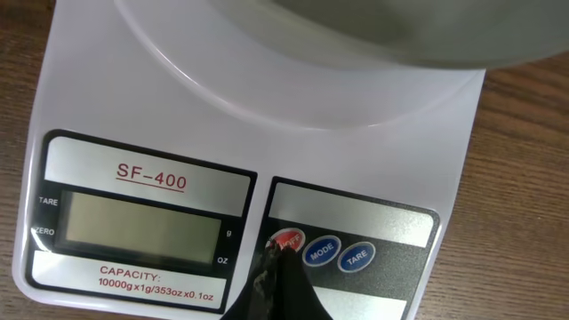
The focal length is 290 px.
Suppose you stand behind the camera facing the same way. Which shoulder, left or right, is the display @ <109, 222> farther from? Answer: right
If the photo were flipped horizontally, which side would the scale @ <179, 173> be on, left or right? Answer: right
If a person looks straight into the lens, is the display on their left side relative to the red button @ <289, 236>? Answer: no
